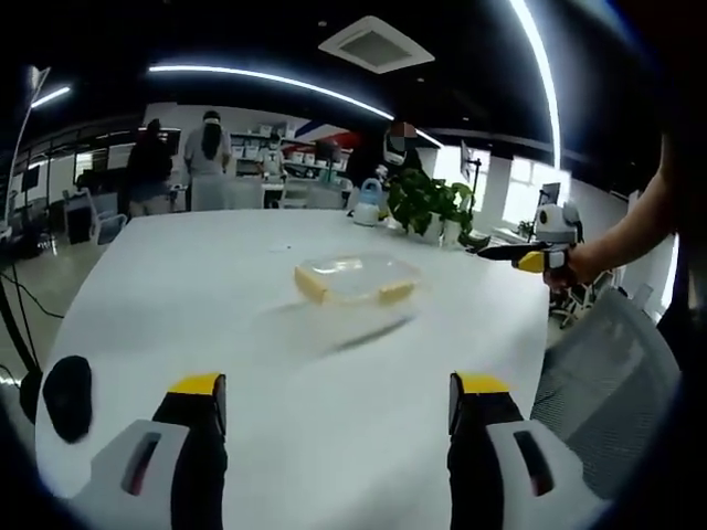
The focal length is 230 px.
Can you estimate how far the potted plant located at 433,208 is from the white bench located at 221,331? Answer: 31.4 in.
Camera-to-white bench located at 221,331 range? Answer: 9.8 in.
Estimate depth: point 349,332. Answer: 11.7 in.
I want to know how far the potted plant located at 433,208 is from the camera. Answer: 32.1 in.
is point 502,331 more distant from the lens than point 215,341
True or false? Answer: True.
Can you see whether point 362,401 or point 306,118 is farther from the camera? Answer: Point 306,118.
